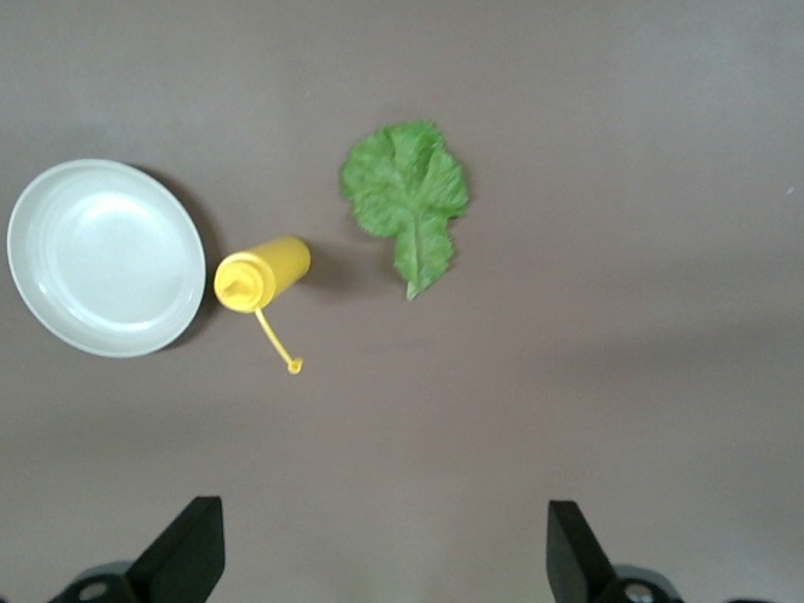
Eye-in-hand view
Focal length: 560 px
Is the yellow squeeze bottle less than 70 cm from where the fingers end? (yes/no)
yes
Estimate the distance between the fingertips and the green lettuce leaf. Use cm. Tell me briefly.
approx 42.1 cm
